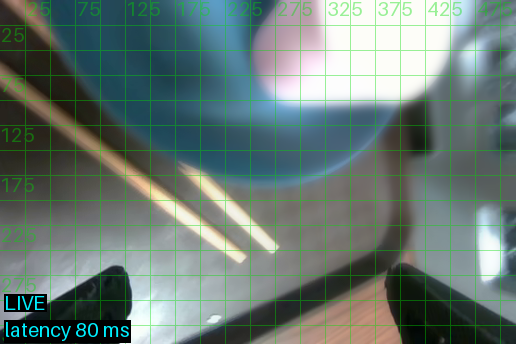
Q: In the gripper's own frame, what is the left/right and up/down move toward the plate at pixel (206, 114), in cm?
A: 2.8 to the left, 2.3 up
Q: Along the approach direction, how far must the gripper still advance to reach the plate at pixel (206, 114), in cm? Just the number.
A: 10.6
